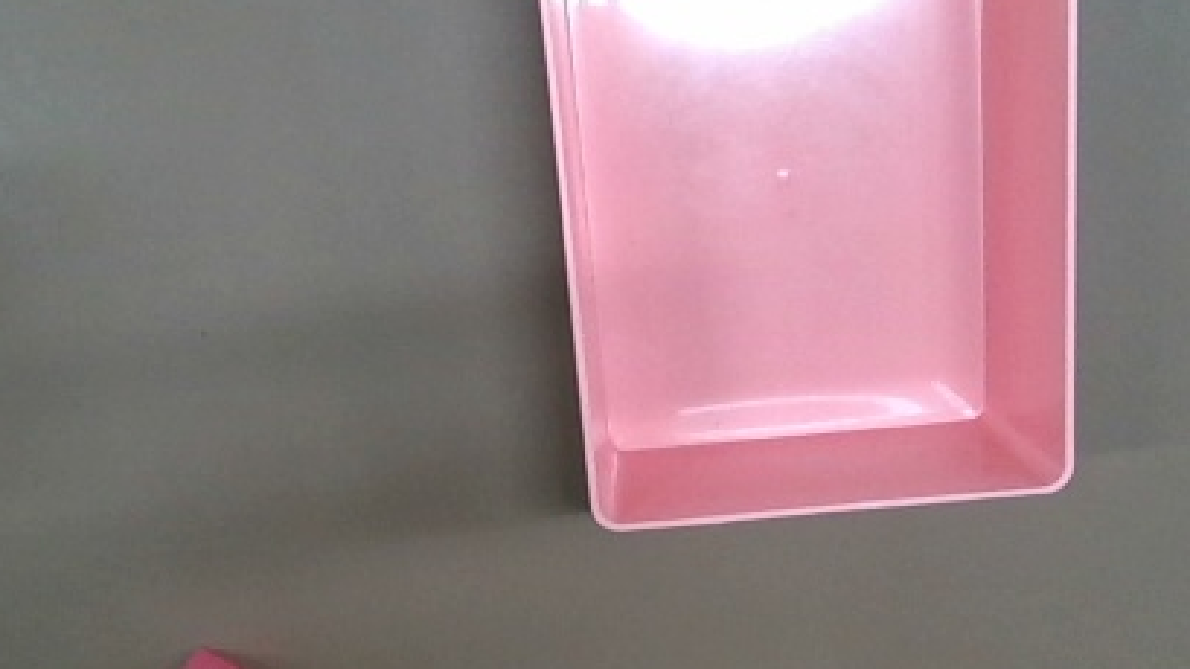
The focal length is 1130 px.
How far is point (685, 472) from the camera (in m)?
0.629
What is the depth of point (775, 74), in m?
0.610
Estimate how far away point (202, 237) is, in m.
0.644
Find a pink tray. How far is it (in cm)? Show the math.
Position in the image: (813, 24)
Opposite edges: (563, 193), (1072, 142)
Span in the image = √((1072 - 563)² + (193 - 142)²) = 512 px
True span ≈ 25.6 cm
Distance = focal length × true span / span in the image = 1130 × 25.6 / 512 = 56.5 cm
